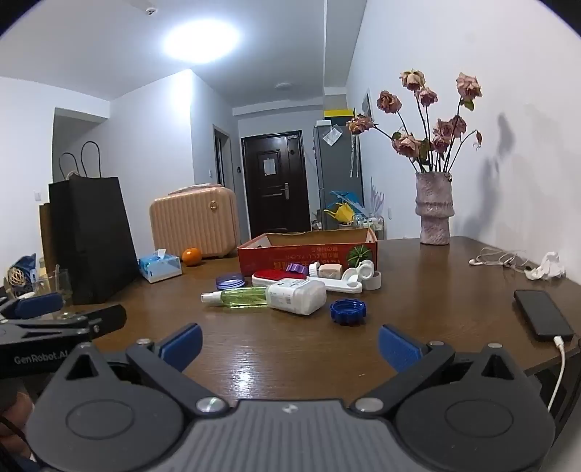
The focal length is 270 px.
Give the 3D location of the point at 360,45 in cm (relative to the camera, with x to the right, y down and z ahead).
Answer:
(70.1, -218.7, 204.3)

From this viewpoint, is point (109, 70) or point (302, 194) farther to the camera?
point (302, 194)

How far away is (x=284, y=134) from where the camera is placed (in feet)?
15.814

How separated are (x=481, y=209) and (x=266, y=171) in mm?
4667

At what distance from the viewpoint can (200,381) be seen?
0.895 feet

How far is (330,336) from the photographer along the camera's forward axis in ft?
1.157

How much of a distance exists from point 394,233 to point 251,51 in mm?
2684

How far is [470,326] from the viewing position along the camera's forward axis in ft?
1.030

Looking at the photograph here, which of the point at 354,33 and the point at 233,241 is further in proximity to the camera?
the point at 354,33

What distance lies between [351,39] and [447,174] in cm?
246.2

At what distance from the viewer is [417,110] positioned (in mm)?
1200

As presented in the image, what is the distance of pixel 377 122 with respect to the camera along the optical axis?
208.4 cm

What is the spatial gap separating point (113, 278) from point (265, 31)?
9.536ft

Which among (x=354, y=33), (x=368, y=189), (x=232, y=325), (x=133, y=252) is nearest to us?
(x=232, y=325)

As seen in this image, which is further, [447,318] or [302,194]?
[302,194]

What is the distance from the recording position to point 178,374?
0.232ft

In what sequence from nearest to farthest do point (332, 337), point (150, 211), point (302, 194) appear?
point (332, 337) < point (150, 211) < point (302, 194)

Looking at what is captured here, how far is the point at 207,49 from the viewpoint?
228.1 cm

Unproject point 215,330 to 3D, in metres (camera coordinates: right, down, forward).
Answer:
(-0.116, 0.108, 0.395)

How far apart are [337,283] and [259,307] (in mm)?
147

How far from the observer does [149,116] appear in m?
2.776

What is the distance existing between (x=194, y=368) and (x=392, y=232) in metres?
2.078

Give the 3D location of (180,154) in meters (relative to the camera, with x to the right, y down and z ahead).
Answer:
(-1.329, -1.266, 2.885)
